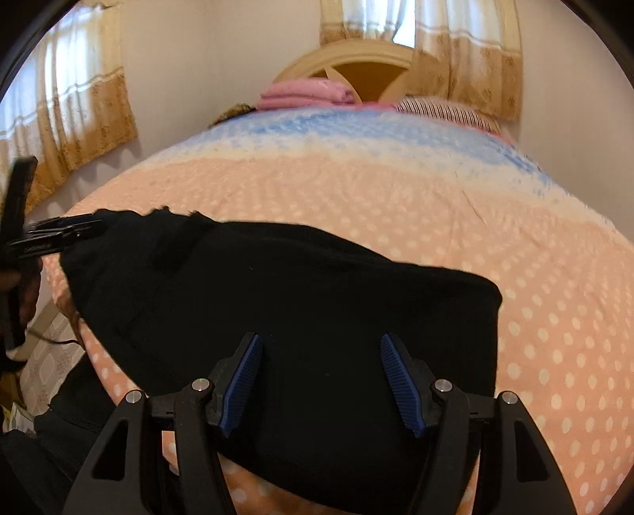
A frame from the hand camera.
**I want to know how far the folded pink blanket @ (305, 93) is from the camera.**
Looks like 1.210 metres.

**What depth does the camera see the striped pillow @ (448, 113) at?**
The camera is 1.076 metres from the striped pillow @ (448, 113).

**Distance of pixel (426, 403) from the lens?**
Somewhere near 0.063 metres.

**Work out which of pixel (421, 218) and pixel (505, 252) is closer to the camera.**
Closer: pixel (505, 252)

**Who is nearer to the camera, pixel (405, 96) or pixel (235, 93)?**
Looks like pixel (405, 96).

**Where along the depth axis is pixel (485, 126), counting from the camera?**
That's 1.038 metres.

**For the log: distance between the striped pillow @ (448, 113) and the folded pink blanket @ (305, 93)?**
Best guess: 0.882 metres.

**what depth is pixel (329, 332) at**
Depth: 0.117 metres.

